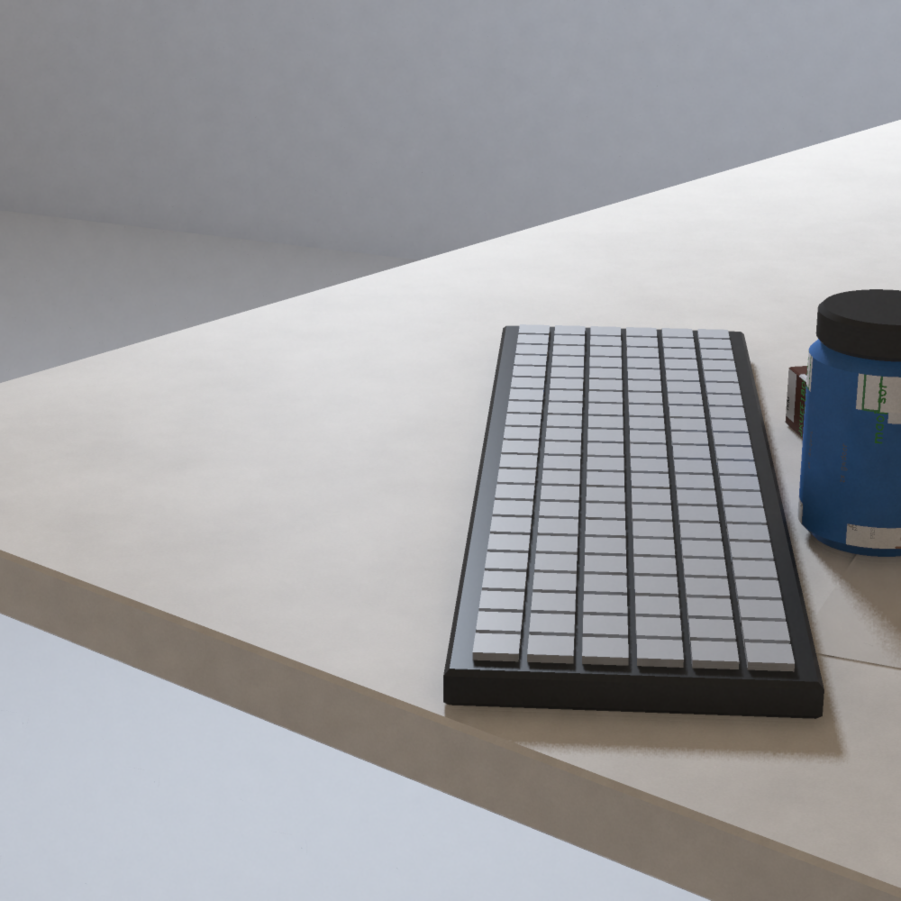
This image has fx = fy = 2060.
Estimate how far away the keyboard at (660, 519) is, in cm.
84.1
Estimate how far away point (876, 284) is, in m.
1.256
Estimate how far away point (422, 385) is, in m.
1.060
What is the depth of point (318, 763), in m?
2.601
